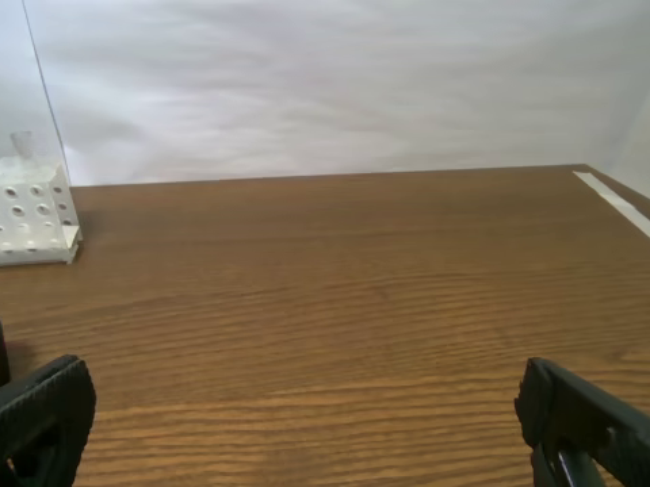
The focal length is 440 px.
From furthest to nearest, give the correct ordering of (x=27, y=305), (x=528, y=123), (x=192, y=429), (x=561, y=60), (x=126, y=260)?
(x=528, y=123) → (x=561, y=60) → (x=126, y=260) → (x=27, y=305) → (x=192, y=429)

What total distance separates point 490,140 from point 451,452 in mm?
510

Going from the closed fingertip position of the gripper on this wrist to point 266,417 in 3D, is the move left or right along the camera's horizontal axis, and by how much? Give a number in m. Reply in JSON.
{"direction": "left", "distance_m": 0.035}

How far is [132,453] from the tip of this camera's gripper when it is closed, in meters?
0.226

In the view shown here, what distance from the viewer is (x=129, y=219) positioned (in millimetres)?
514

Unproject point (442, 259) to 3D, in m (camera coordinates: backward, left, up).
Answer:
(-0.472, -0.122, -0.017)

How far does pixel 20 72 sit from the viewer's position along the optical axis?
1.654ft

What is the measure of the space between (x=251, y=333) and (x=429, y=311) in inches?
6.22

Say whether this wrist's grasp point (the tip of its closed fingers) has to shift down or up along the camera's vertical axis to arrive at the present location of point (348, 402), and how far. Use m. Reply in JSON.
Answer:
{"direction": "down", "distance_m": 0.080}

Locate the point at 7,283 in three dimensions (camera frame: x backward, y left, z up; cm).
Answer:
(-40.4, 30.2, -3.8)

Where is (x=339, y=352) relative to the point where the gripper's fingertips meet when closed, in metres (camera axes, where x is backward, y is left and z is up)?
(-0.252, -0.015, -0.055)

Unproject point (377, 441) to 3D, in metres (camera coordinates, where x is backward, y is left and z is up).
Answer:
(-0.284, -0.033, -0.127)

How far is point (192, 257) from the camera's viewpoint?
454 mm

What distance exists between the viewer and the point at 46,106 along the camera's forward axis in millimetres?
528

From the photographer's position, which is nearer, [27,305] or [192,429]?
[192,429]

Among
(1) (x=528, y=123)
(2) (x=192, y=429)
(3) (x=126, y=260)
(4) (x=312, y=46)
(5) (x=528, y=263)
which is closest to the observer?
(2) (x=192, y=429)

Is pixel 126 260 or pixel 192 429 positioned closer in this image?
pixel 192 429

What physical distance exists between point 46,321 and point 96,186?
27.9 cm

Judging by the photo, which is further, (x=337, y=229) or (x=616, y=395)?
(x=337, y=229)

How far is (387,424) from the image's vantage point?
296mm

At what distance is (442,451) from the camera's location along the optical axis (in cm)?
28.2

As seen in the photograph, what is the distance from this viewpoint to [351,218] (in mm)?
540

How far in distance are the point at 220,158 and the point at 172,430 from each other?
1.335 ft

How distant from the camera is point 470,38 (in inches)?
23.05

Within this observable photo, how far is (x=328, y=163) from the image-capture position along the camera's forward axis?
2.106 ft

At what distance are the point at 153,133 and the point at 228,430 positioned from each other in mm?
423

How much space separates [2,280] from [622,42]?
0.814 m
